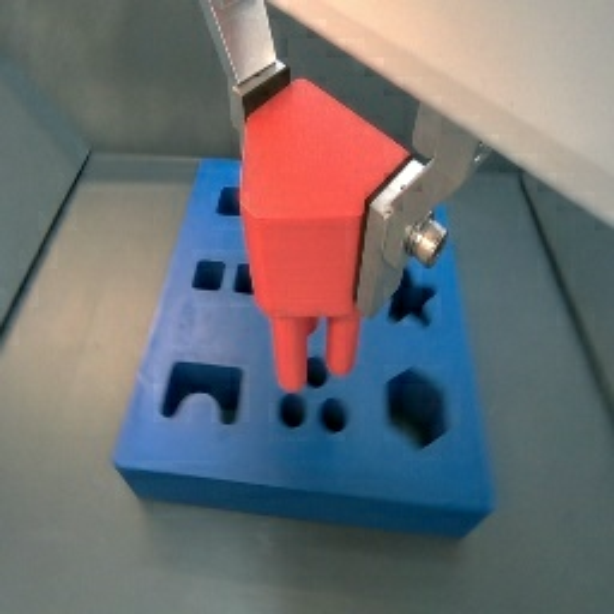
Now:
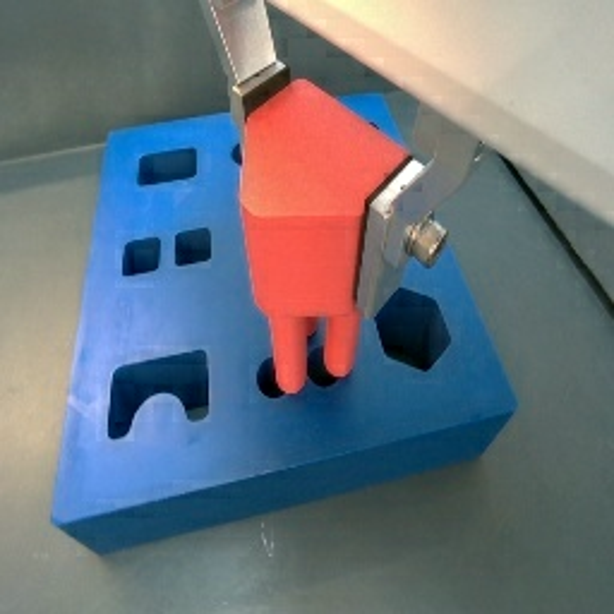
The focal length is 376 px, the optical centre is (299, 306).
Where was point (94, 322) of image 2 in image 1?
[165, 319]
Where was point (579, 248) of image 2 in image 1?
[609, 378]
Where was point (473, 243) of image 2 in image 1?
[503, 340]
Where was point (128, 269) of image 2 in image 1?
[196, 283]
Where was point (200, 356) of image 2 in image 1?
[237, 373]
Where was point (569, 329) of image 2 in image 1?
[579, 453]
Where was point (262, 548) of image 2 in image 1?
[259, 542]
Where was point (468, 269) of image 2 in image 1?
[492, 364]
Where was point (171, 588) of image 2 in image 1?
[185, 545]
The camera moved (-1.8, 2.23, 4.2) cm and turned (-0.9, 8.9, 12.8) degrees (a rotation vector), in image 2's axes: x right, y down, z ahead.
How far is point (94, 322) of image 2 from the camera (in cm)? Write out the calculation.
Match in image 1: (165, 319)
Lens distortion: small
Without the rotation = (165, 319) rotated by (0.9, -8.9, -12.8) degrees = (102, 352)
Shift in y = 352 − 322 = 30 px
Pixels from centre = 352 − 306 = 46 px
Depth = (focal length × move down − pixels from centre × move ahead) ÷ shift = (376 × 2.23 − 46 × 4.2) ÷ 30 = (838.48 − 193.2) ÷ 30 = 645.28 ÷ 30 = 21.5 cm
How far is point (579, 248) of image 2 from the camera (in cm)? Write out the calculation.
Match in image 1: (609, 378)
Lens distortion: small, but non-square pixels can throw off triangulation
Estimated depth ≈ 29.7 cm
